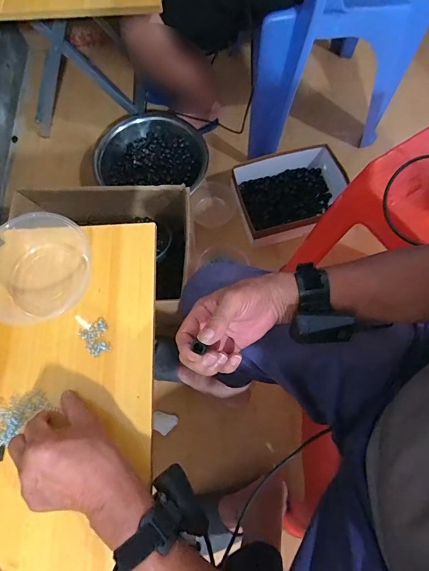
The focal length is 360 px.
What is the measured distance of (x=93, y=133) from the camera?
1.181m

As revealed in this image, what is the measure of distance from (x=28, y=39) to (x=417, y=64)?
3.926 ft

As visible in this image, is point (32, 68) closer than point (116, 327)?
No

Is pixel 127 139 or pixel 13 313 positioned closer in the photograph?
pixel 13 313

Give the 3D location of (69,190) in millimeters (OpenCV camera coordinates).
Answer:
(-346, -226, 855)

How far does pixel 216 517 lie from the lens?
74.7 centimetres

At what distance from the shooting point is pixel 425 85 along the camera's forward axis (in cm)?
110.2

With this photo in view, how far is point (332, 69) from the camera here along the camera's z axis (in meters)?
1.106

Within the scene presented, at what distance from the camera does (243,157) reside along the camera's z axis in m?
1.085

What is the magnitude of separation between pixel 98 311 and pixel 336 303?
0.295 metres

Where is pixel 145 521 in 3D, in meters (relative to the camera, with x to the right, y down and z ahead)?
(-0.062, 0.214, 0.325)

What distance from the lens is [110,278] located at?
474mm

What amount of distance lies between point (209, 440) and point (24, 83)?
119.4 cm

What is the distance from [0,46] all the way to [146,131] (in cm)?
48.3

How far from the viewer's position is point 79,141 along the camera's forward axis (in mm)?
1180

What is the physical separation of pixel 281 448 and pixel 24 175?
1076 mm

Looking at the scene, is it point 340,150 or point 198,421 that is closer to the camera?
point 198,421

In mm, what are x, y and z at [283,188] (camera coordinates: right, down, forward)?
(199, -282, 1036)

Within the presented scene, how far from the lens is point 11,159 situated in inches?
43.66

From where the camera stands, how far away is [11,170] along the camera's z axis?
1.112m

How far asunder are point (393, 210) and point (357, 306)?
0.206m

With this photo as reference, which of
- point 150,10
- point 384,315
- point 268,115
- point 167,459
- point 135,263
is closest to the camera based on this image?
point 384,315

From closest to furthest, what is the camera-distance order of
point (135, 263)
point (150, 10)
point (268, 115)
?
1. point (135, 263)
2. point (150, 10)
3. point (268, 115)
